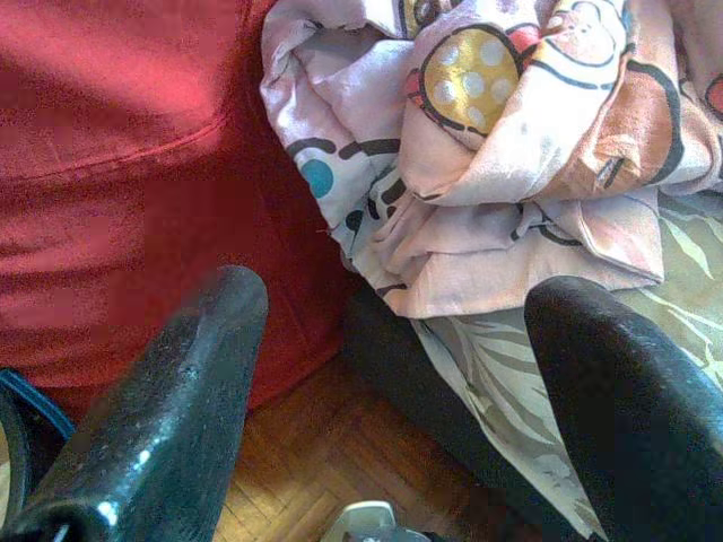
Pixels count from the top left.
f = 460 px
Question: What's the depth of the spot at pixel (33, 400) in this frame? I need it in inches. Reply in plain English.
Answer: Looking through the camera, the spot at pixel (33, 400) is about 14.3 inches away.

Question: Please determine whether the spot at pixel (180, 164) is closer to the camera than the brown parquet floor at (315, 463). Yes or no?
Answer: yes

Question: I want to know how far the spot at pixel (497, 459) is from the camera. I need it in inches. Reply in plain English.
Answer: The photo places the spot at pixel (497, 459) at a depth of 18.3 inches.

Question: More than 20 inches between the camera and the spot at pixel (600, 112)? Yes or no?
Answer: no

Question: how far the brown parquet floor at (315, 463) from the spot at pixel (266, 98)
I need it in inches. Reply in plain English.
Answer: Between the brown parquet floor at (315, 463) and the spot at pixel (266, 98), the distance is 18.8 inches.

